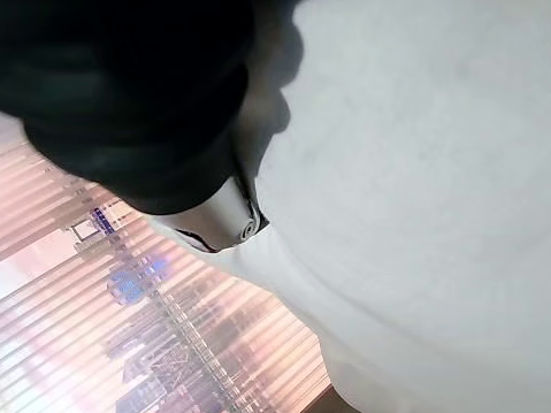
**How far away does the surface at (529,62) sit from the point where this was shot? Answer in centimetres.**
Its depth is about 5.9 centimetres.

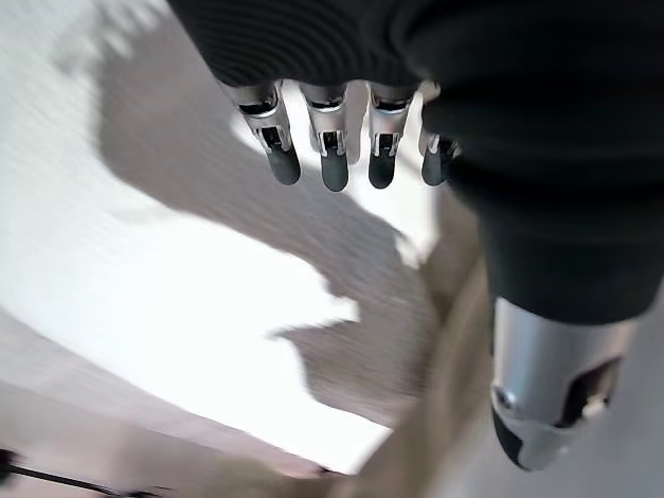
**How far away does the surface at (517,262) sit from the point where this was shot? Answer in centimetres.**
Its depth is about 6.0 centimetres.

